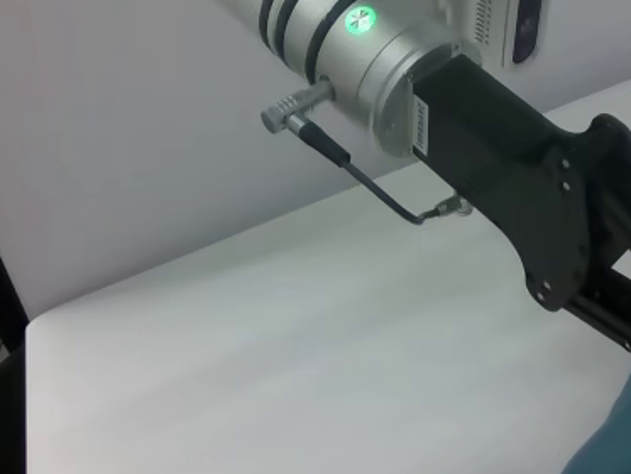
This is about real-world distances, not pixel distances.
Question: Can you measure the point at (200,90) to the point at (107,127)? A rough figure will do.
Answer: I get 88 millimeters.

Question: Distance of the point at (550,180) from camera < 700 millimeters? (yes/no)
Answer: yes

Question: Which sits in front relative to the camera, the point at (200,90) or the point at (288,366)?
Answer: Going with the point at (288,366).

Question: i need the depth for the point at (107,286)
A rough figure will do.
Answer: Maybe 887 millimeters.

Question: Tell me the distance from the viewpoint to the point at (628,464). A rough figure will do.
Answer: That's 289 millimeters.

